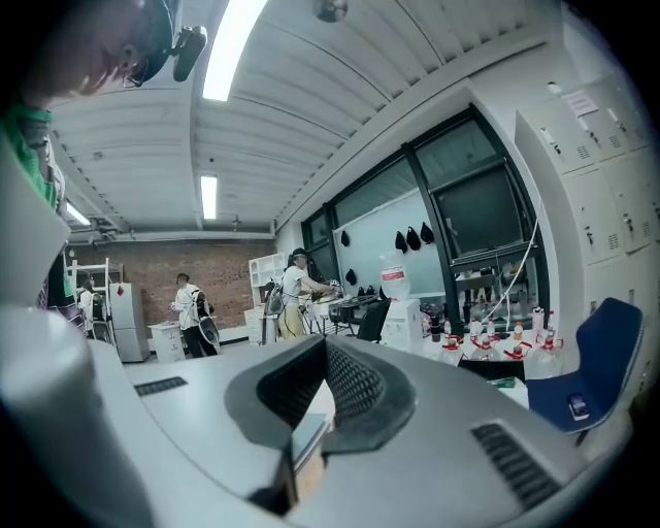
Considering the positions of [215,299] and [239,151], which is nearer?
[239,151]

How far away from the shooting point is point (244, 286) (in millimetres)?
3714

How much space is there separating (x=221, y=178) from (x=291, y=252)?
6.859 feet

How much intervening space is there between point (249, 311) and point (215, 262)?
60.57 inches

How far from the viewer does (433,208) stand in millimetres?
1405

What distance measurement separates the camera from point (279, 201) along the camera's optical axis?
10.246 ft

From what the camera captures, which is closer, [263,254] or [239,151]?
[239,151]

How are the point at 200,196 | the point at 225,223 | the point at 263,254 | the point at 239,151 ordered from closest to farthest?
the point at 239,151, the point at 200,196, the point at 225,223, the point at 263,254

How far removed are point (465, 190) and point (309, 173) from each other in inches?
88.18

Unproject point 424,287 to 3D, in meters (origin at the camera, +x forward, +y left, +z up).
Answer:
(1.609, -1.107, -0.309)

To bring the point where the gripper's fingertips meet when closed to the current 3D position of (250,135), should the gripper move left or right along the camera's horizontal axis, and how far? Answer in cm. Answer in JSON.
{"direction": "left", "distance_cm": 92.5}

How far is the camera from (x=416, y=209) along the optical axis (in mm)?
1648

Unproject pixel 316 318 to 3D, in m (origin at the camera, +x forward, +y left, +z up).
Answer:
(1.689, 0.133, -0.651)

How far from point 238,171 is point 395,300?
2705mm

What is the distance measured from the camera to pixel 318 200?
2.805 metres

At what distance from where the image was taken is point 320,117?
4.642 ft

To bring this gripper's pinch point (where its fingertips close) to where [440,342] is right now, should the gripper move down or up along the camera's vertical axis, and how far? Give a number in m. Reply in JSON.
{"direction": "down", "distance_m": 0.736}

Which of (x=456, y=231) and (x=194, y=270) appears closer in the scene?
(x=456, y=231)

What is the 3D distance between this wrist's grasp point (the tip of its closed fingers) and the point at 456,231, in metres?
1.939

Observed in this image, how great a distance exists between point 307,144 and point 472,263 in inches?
93.20

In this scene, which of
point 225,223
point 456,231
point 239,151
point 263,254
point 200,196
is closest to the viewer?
point 456,231

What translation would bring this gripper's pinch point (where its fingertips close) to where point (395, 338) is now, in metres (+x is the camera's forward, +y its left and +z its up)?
(1.123, -0.604, -0.641)

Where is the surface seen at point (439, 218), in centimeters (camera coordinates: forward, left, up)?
(138.0, -115.6, 43.7)

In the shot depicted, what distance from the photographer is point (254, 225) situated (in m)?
4.024

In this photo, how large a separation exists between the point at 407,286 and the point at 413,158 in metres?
1.490

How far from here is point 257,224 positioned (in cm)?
397.9

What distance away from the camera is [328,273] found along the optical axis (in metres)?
3.151
